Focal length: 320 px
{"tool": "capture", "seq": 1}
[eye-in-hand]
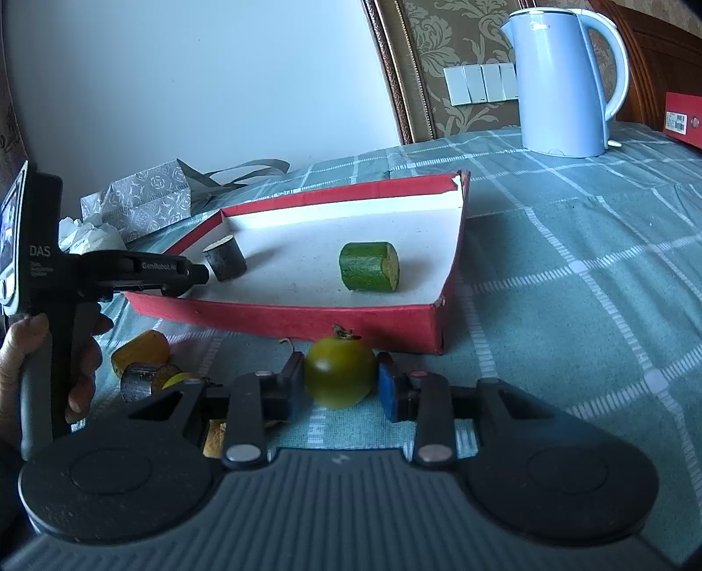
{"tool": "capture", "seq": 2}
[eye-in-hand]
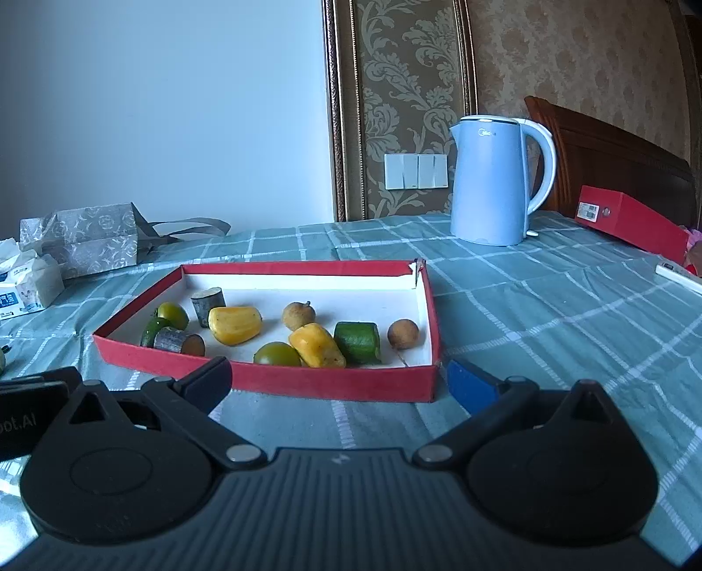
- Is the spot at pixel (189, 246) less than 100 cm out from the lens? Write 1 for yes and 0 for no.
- 1
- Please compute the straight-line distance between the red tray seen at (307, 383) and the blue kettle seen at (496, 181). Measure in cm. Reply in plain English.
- I get 48.2 cm.
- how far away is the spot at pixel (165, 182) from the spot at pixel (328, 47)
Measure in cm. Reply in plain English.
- approx 51.9 cm
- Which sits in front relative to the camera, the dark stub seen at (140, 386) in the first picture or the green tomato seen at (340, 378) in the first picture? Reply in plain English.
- It looks like the green tomato is nearer.
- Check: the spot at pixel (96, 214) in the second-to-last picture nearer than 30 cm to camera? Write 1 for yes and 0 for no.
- 0
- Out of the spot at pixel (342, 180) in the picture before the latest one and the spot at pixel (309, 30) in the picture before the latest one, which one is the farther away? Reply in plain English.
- The spot at pixel (309, 30) in the picture before the latest one, it's more distant.
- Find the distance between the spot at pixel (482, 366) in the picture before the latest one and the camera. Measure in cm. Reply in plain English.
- Roughly 15.4 cm.
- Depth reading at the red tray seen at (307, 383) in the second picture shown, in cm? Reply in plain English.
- Close to 22.1 cm.
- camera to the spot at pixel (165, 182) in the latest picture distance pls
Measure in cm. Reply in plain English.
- Estimated at 72.8 cm.
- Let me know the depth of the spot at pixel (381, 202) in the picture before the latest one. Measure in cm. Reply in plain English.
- It's about 32.9 cm away.
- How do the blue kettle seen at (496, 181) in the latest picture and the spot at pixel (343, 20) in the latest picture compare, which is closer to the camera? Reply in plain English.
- The blue kettle seen at (496, 181) in the latest picture.
